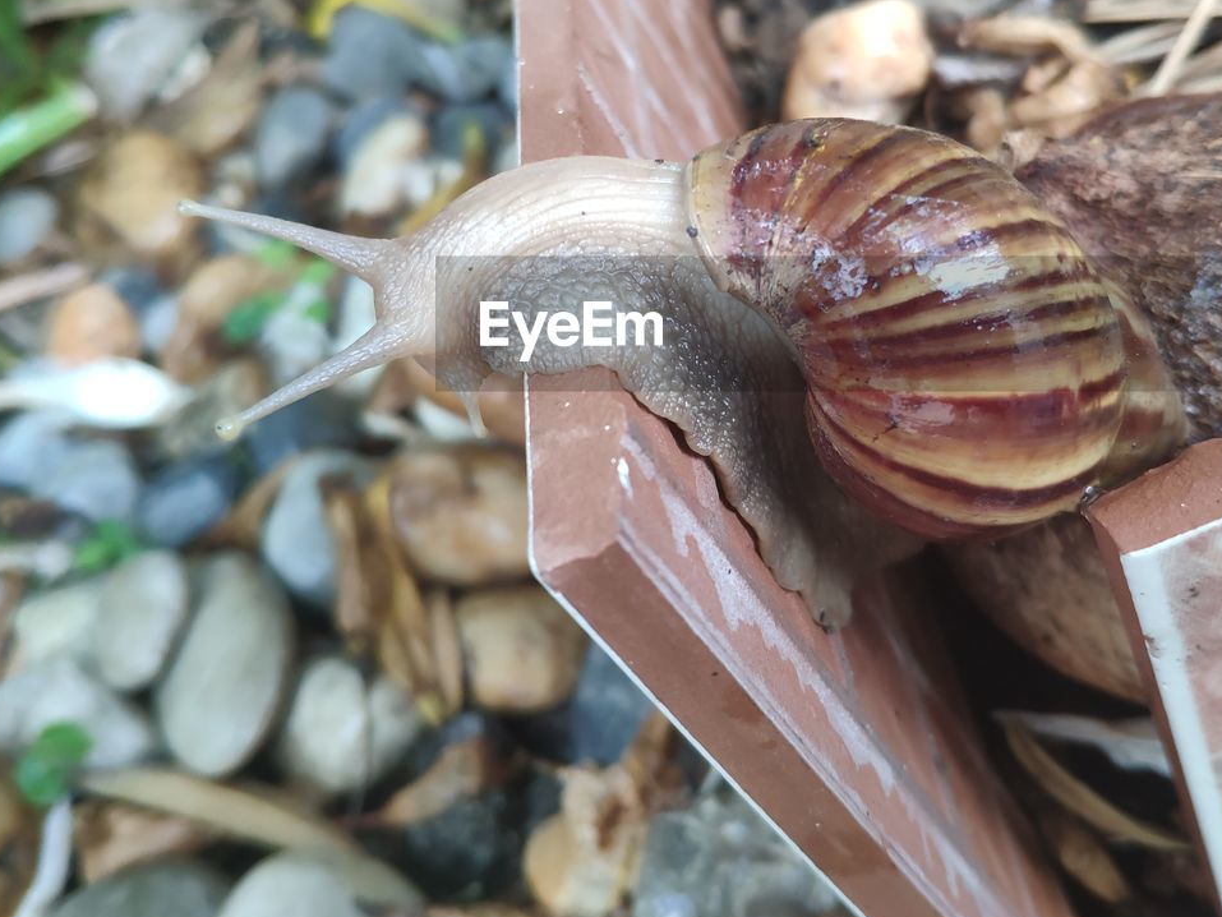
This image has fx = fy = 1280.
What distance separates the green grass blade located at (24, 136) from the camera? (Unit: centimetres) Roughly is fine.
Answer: Looks like 22 cm.
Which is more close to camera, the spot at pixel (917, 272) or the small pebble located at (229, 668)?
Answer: The spot at pixel (917, 272) is in front.
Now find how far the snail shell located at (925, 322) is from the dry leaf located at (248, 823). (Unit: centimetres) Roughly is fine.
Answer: That's roughly 11 cm.
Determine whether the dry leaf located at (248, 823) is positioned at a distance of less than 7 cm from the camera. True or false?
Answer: false
